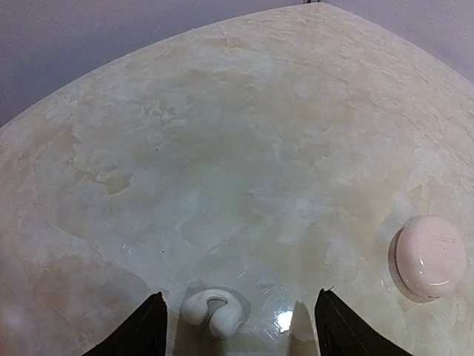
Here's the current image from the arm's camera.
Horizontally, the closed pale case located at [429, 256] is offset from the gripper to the right.
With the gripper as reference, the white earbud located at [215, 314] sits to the left.
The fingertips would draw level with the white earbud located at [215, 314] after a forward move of 0.007 meters.
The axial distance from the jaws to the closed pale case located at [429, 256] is 0.014 meters.
